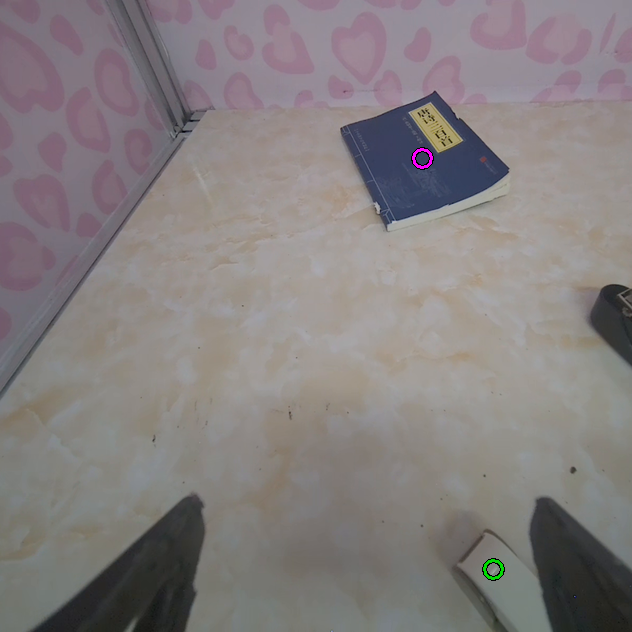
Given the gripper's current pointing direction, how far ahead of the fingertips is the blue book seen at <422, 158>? approx. 356 mm
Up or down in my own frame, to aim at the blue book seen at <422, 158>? up
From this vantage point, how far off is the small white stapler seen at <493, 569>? approx. 165 mm
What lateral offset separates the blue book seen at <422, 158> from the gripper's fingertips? right: 71 mm
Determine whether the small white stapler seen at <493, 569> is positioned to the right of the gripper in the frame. yes
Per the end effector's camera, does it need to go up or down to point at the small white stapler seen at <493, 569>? down
